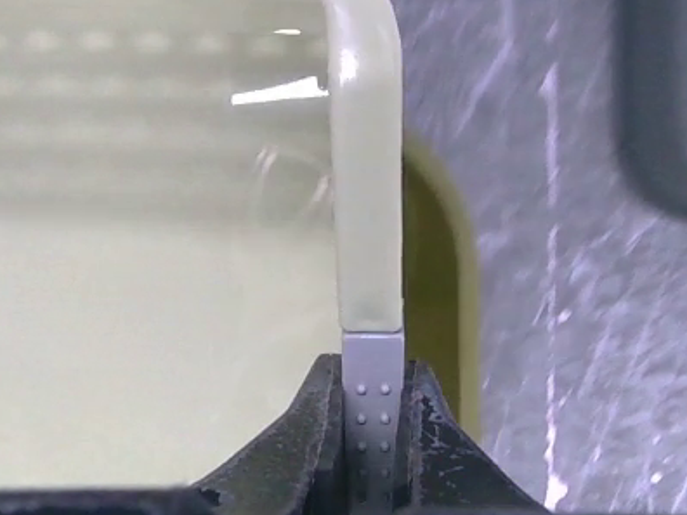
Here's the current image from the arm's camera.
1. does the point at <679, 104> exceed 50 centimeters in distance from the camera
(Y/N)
N
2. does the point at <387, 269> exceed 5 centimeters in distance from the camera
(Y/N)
Y
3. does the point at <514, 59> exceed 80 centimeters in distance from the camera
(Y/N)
N
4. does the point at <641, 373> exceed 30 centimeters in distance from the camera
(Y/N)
Y
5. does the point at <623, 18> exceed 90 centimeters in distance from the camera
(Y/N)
N
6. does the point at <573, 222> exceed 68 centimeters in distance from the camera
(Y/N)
N
